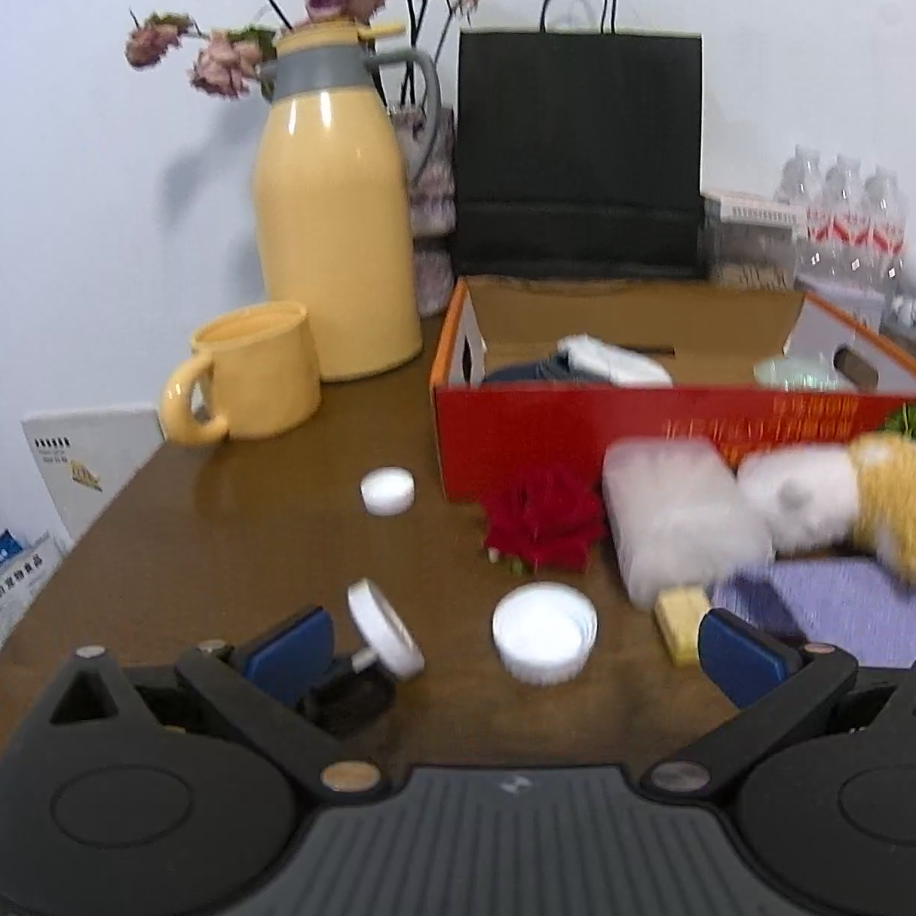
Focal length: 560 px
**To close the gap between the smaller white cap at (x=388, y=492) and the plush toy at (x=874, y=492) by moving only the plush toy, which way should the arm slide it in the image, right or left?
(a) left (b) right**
a

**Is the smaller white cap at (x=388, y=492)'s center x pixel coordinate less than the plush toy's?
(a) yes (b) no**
a

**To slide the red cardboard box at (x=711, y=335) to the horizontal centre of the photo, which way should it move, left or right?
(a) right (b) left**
b

